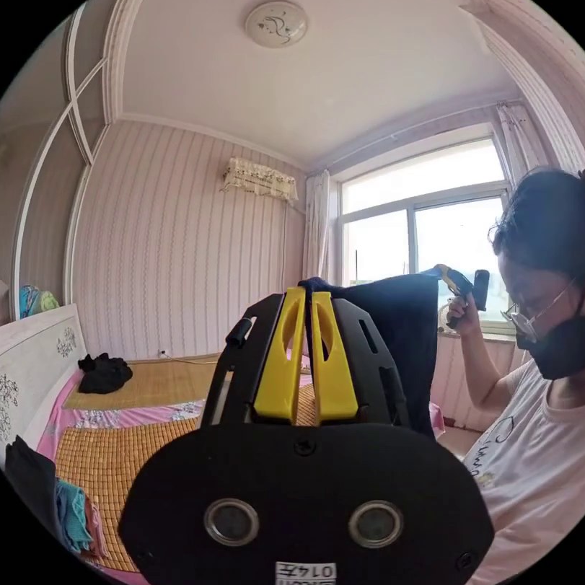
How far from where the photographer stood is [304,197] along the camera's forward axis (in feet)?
9.361

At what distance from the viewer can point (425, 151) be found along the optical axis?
1612 mm

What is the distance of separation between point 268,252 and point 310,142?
1569 millimetres

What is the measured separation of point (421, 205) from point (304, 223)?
1.658 m

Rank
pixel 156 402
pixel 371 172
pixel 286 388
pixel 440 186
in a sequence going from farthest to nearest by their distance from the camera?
pixel 371 172, pixel 440 186, pixel 156 402, pixel 286 388

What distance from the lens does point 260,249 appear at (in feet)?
8.481

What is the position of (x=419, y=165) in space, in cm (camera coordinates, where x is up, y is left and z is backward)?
(152.0, -148.2, -182.1)

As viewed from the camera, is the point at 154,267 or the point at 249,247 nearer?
the point at 154,267

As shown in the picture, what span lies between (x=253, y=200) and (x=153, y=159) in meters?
1.350

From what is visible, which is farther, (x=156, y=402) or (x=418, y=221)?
(x=418, y=221)

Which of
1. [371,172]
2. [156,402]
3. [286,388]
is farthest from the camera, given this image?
[371,172]

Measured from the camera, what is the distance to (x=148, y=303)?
74.67 inches

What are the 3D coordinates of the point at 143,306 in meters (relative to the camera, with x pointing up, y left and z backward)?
(-0.164, 1.599, -1.870)

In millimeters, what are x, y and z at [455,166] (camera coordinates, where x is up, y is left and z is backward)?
(1371, -1731, -1467)

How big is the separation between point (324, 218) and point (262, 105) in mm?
1599

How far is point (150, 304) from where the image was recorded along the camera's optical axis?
6.253ft

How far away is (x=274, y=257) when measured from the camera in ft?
8.917

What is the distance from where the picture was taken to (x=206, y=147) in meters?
1.970

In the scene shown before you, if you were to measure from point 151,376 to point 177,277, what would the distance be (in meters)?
1.055

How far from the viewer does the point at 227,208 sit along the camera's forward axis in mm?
2268

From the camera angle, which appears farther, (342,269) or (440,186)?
(342,269)

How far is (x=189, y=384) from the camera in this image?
5.201 ft

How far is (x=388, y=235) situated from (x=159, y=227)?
2737mm
